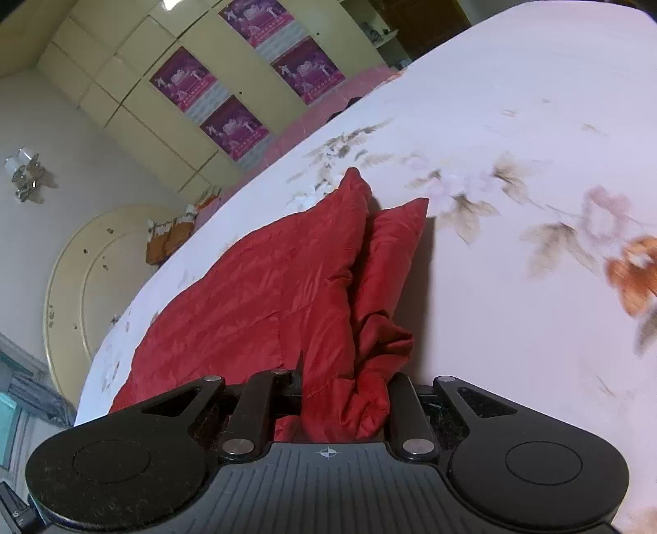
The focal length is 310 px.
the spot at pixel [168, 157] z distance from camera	219 cm
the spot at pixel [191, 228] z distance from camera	186 cm
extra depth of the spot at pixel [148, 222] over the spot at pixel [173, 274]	129 cm
